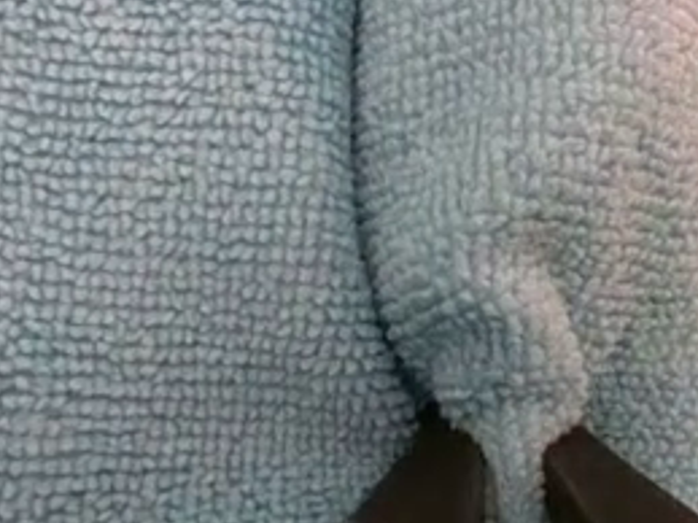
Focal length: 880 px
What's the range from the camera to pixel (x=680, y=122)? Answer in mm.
108 mm
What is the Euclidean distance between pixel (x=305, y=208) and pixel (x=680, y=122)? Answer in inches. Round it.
2 in
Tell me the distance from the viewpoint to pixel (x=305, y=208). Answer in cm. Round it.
11 cm
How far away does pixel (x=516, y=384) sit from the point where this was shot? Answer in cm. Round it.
10 cm
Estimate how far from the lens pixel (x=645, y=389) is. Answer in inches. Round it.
4 in
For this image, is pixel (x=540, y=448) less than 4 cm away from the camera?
No
